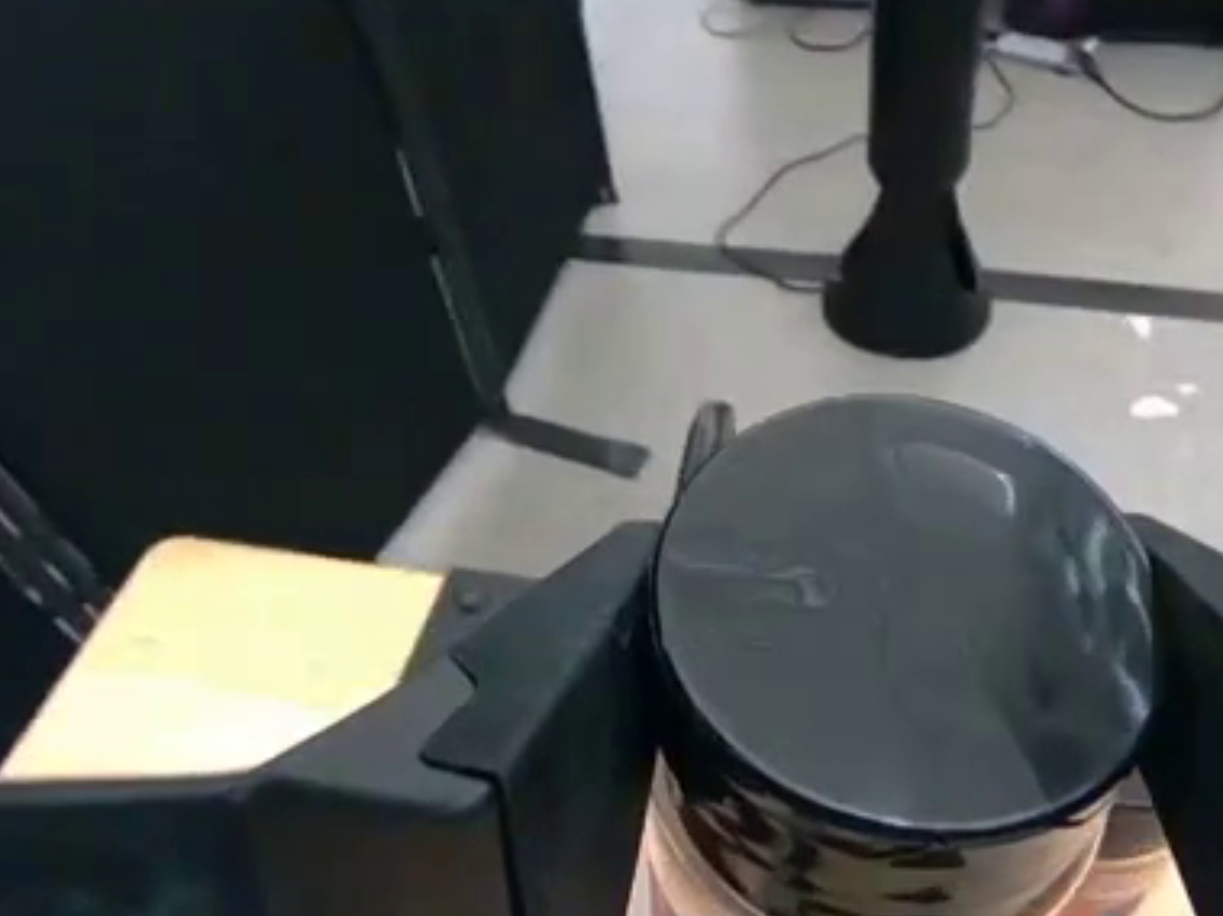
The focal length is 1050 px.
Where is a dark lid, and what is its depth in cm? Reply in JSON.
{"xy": [905, 582], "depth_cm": 8.8}
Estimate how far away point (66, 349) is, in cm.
80.2
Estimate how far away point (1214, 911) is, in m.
0.083
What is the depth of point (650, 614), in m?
0.090
